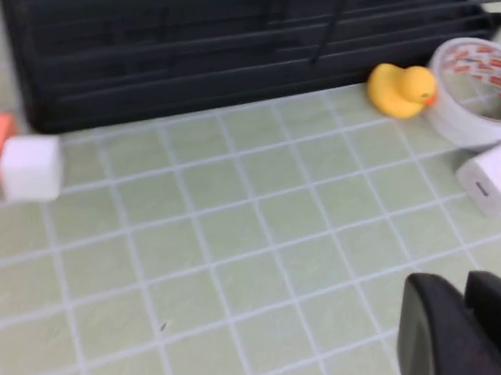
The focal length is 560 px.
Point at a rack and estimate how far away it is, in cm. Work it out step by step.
Pixel: (219, 24)
Opposite edges: (8, 36), (494, 36)
Size in the image = 494 - 8 = 486 px
Real size: about 42.3 cm
Depth = focal length * real size / size in the image = 560 * 42.3 / 486 = 48.7 cm
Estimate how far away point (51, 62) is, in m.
0.409
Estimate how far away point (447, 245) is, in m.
0.432
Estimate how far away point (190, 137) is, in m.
0.440
